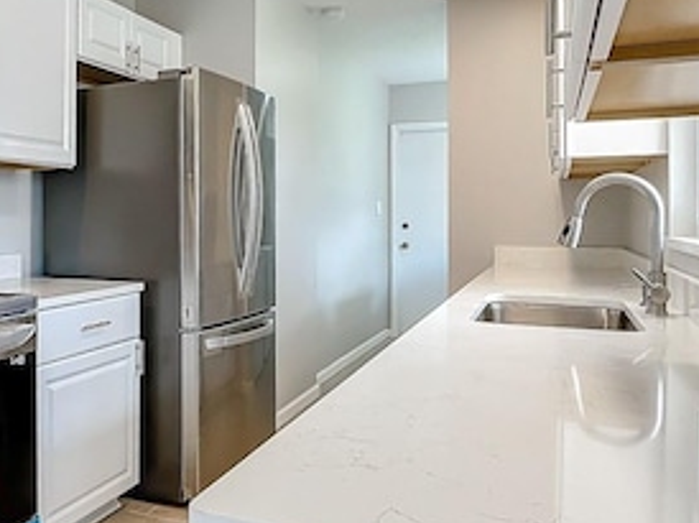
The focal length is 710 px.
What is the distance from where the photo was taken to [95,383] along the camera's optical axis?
242cm

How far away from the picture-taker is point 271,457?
84 centimetres

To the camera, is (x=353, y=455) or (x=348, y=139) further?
(x=348, y=139)

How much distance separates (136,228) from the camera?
106 inches

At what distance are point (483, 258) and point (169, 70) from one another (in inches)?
73.9

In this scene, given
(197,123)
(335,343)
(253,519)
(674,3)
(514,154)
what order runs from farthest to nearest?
(335,343) → (514,154) → (197,123) → (674,3) → (253,519)

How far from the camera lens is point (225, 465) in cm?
295

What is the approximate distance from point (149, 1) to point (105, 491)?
237 centimetres

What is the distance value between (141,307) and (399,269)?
415 centimetres

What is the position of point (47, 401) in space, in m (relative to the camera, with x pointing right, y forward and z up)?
(-0.97, 2.18, -0.44)

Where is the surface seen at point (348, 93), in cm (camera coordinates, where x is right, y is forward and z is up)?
(-4, 507, 123)

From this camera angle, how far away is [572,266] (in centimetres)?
348

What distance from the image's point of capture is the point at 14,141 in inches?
88.6

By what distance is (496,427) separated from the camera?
1.01 m

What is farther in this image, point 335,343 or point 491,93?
point 335,343

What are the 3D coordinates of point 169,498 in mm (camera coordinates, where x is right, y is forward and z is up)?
(-719, 2783, -912)

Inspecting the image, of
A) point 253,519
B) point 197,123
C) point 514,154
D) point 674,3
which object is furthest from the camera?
point 514,154

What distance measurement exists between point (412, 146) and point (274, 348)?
3.56 meters

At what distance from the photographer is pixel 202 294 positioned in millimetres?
2725

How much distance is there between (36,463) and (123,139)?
1.24m

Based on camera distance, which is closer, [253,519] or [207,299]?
[253,519]

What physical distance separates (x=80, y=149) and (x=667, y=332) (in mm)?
2135

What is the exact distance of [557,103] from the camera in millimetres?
2418
